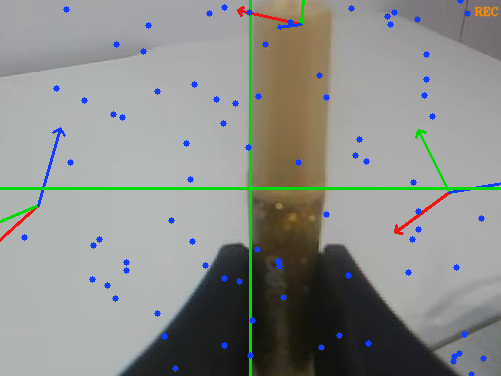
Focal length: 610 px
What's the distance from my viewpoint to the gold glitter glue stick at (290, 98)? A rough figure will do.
0.10 m

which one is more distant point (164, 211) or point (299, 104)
Point (164, 211)

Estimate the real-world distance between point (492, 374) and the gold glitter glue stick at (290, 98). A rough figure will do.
0.34 m

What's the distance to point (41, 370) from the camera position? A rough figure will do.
0.39 m

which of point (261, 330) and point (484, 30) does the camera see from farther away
Point (484, 30)

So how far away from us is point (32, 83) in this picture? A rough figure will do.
0.75 m

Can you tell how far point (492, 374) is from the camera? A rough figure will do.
0.38 m

